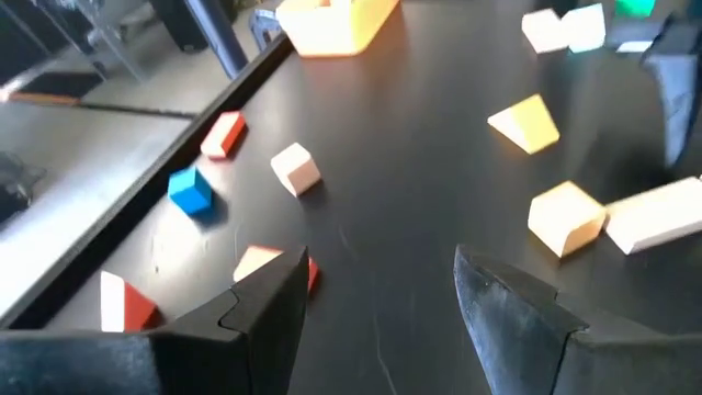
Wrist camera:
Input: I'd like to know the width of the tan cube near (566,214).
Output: Around 4.2 centimetres, I'd say.
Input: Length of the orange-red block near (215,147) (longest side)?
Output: It comes to about 6.7 centimetres.
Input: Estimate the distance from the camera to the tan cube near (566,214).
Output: Somewhere near 22.0 centimetres.
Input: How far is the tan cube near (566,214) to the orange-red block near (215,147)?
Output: The distance is about 35.4 centimetres.
